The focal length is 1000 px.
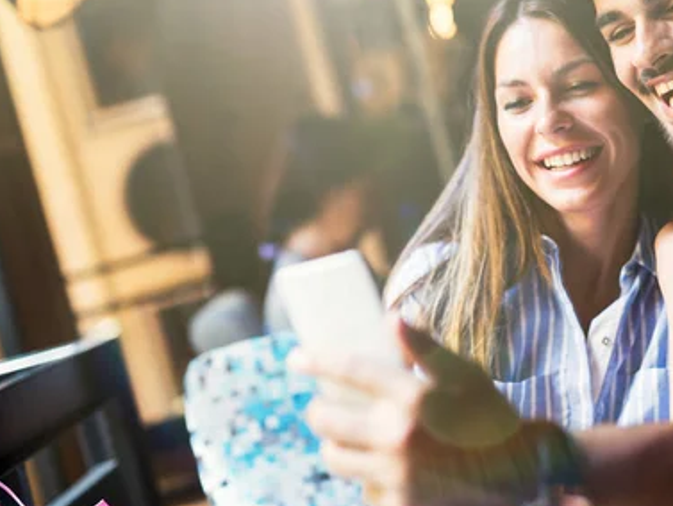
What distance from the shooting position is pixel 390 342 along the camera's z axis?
100 cm

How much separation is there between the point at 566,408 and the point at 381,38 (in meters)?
0.56

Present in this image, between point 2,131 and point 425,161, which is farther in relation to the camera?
point 2,131

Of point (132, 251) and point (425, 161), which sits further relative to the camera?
point (132, 251)

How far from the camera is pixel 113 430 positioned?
1.66 m

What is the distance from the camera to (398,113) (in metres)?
1.37

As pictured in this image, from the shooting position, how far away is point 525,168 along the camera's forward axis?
122 cm

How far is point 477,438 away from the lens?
96 cm

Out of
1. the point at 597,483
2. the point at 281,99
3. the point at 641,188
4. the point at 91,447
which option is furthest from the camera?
the point at 91,447

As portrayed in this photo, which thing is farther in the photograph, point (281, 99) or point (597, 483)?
point (281, 99)

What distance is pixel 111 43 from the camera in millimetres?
1578

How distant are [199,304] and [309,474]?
352 millimetres

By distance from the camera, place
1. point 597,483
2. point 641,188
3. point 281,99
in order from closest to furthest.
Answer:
point 597,483, point 641,188, point 281,99

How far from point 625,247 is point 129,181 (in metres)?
0.81

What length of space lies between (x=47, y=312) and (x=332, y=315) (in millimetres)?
1005

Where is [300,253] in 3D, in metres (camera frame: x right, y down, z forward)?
(-0.05, 0.00, 1.44)

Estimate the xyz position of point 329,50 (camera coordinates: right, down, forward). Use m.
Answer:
(-0.01, -0.29, 1.41)

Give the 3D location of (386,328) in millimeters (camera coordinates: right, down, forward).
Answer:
(50, 75, 1001)

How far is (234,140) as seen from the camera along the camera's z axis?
4.84 feet

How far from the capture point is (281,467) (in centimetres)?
140

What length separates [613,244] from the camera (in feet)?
3.97

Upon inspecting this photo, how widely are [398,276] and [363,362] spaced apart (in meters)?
0.36

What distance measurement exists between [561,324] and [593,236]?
116 millimetres
